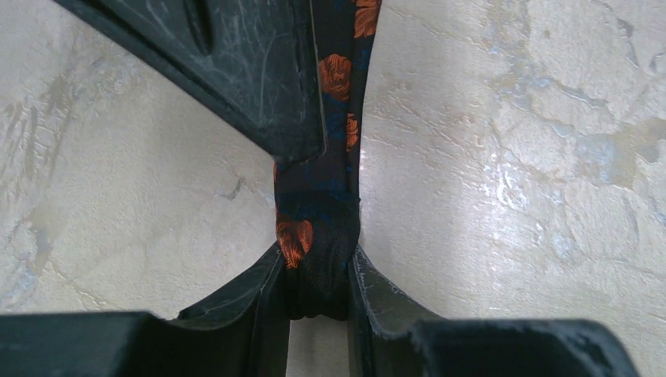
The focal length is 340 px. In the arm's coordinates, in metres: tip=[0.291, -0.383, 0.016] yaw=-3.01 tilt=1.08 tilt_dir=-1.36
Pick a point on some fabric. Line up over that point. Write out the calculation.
Fabric: at (317, 223)
Where the gripper would land: (320, 245)
Offset right in the picture ≈ 0.001 m
Offset up in the picture ≈ 0.008 m
Picture right, in the arm's axes = (cos(yaw), sin(yaw)) = (cos(-3.01), sin(-3.01)) = (-0.991, -0.131)
Picture up, in the arm's axes = (-sin(yaw), cos(yaw)) = (0.131, -0.991)
Move = offset right * picture right + offset up * picture up = 0.001 * (-0.991, -0.131) + 0.008 * (0.131, -0.991) = (0.000, -0.008) m
Target = tip + move = (0.291, -0.383) + (0.000, -0.008) = (0.291, -0.391) m
Distance to move = sqrt(0.000^2 + (-0.008)^2) = 0.008 m
Lined up before moving (within 0.02 m)? 0.008 < 0.02, so yes
